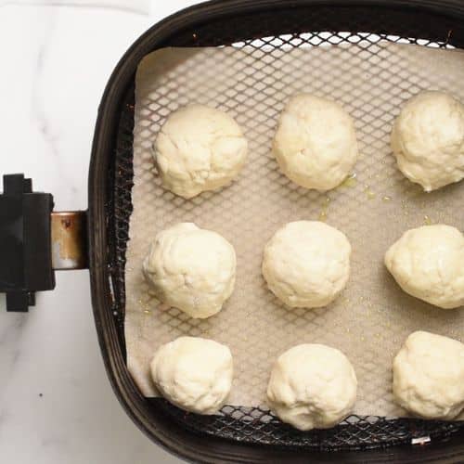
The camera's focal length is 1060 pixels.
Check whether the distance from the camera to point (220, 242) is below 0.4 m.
No

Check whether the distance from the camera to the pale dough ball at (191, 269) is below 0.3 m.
No

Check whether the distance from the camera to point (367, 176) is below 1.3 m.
Yes

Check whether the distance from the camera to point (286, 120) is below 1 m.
Yes

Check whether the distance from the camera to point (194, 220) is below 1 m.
Yes

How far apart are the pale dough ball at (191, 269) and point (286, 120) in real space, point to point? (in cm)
9.2 cm

